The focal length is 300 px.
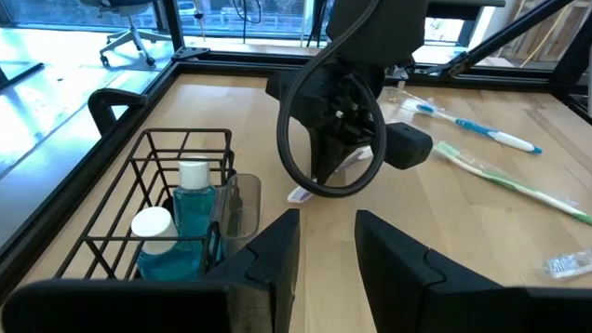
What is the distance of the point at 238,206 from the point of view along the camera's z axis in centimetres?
21.1

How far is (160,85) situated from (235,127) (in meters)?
0.167

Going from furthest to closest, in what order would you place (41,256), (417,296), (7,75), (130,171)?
(7,75), (130,171), (41,256), (417,296)

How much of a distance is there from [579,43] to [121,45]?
316.2 centimetres

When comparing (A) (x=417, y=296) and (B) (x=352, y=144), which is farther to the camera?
(B) (x=352, y=144)

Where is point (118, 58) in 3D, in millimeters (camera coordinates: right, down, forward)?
(-1567, -959, 2665)

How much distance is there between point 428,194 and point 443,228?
0.160 feet

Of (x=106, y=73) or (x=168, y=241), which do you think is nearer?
(x=168, y=241)

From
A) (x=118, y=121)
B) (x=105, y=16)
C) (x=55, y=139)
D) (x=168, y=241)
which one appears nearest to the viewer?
(x=168, y=241)

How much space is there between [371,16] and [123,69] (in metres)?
2.816

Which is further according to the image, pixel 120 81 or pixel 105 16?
pixel 105 16

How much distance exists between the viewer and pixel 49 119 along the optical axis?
6.283 feet

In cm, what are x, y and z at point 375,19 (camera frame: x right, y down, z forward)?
(5.3, -9.8, 20.1)

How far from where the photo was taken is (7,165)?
1.588 m

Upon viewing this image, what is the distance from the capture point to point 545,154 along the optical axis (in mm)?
420

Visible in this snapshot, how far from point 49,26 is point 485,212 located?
4023 millimetres

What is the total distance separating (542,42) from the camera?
253.8 centimetres

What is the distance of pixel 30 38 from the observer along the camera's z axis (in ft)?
9.551

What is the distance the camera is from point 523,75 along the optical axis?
59.5 cm

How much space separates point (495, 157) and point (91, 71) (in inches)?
114.30

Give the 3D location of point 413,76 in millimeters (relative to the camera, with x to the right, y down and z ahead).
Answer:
(220, -168, 560)

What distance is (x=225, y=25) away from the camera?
9.609 ft

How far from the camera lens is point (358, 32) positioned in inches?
8.16
